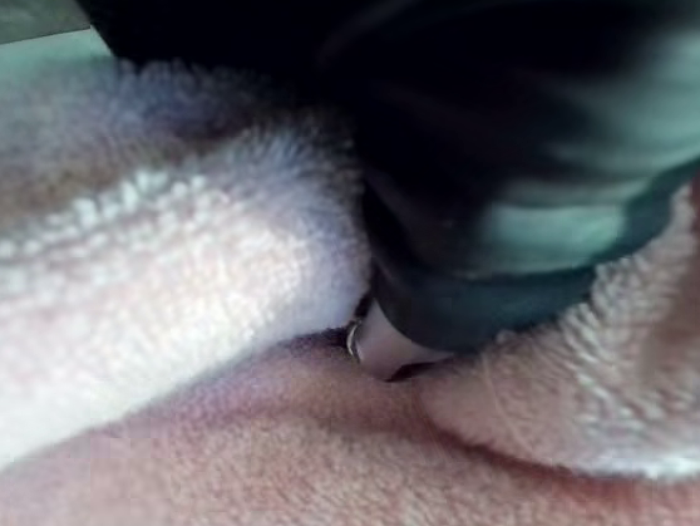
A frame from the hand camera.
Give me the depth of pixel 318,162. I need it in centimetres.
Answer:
The depth is 6.8 centimetres.
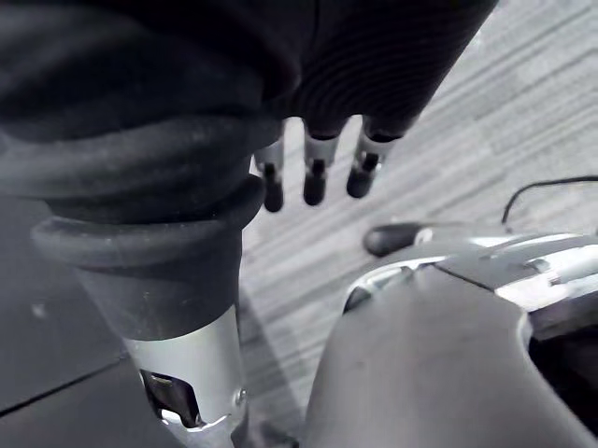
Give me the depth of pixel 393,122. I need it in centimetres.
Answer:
The depth is 11.3 centimetres.
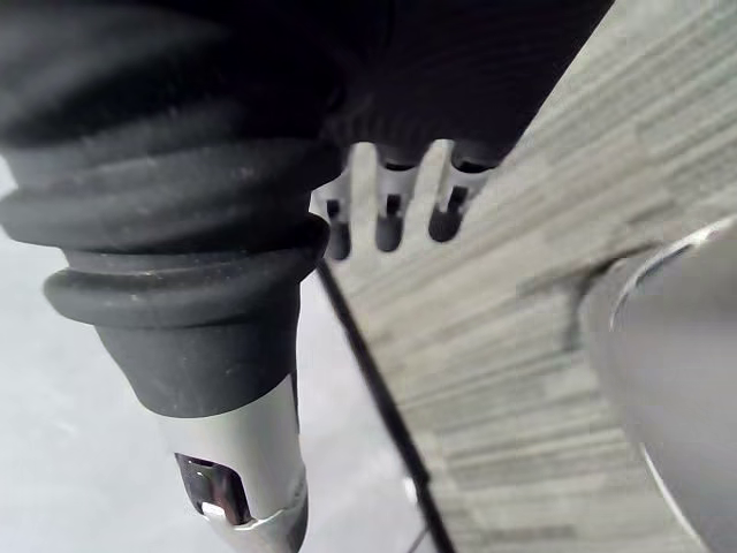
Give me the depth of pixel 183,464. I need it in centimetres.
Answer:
The depth is 7.1 centimetres.
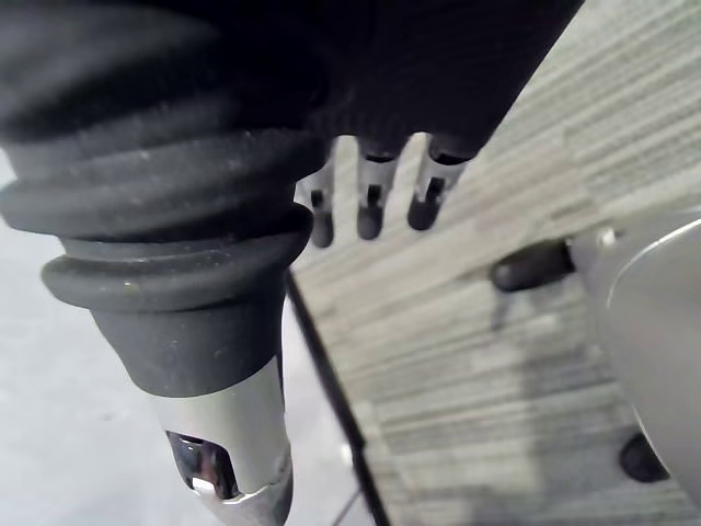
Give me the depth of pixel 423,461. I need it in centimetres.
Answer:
The depth is 67.1 centimetres.
